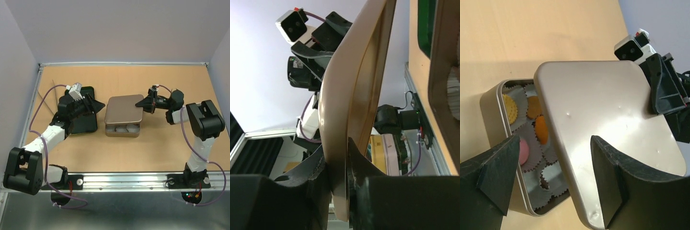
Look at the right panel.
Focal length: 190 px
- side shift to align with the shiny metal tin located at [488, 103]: 9.1 cm to the left
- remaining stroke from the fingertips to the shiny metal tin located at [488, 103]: 9.1 cm
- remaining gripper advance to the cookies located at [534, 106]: 12.3 cm
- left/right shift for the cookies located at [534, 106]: 3.8 cm to the left
